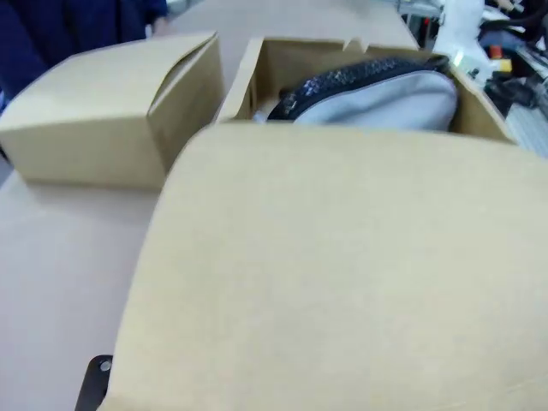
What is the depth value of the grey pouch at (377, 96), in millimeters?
Around 253 millimeters.
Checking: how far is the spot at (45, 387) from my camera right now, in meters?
I'd say 0.163 meters.
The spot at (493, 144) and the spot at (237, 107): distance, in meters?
0.192 meters or so.
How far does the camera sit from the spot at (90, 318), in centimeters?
The camera is 20.4 centimeters from the spot at (90, 318).
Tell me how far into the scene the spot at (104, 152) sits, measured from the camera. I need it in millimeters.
251 millimeters or so.
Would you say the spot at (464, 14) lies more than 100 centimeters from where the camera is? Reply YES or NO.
NO
